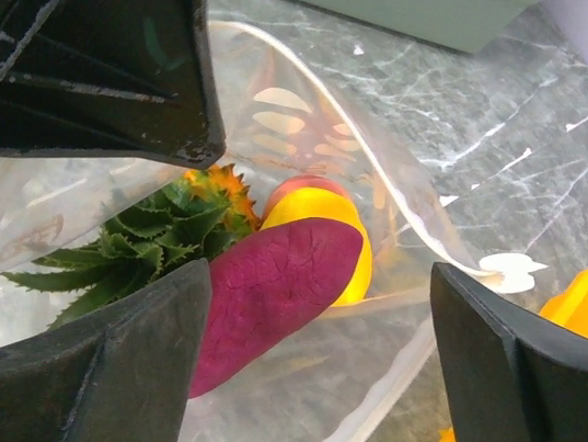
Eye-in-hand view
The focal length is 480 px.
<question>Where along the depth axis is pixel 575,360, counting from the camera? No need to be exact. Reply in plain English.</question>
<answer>I'd estimate 7 cm.</answer>
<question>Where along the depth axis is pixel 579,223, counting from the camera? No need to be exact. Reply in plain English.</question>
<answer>I'd estimate 46 cm.</answer>
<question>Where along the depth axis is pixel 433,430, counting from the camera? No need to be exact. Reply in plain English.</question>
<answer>I'd estimate 37 cm.</answer>
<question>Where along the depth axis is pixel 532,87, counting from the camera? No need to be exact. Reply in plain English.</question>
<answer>I'd estimate 51 cm.</answer>
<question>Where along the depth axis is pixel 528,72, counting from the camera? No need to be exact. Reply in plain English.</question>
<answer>I'd estimate 52 cm.</answer>
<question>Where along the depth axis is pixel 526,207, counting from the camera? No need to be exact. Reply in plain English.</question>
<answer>I'd estimate 45 cm.</answer>
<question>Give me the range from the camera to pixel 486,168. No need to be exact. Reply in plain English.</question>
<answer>It's about 46 cm away.</answer>
